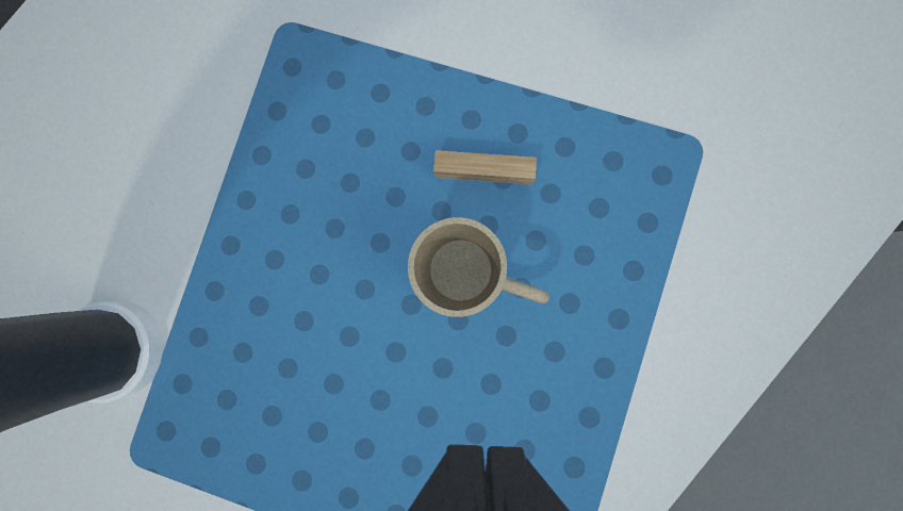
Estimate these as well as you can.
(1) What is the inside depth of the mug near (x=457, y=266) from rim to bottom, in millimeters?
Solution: 71 mm
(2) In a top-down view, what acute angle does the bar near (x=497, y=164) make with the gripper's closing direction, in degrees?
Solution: 2°
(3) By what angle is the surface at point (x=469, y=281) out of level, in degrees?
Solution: 0°
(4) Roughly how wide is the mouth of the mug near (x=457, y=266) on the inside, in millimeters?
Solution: 64 mm
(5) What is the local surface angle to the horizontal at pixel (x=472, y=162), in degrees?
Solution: 0°
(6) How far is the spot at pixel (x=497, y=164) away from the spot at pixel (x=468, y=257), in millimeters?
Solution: 86 mm
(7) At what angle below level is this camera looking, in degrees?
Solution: 85°
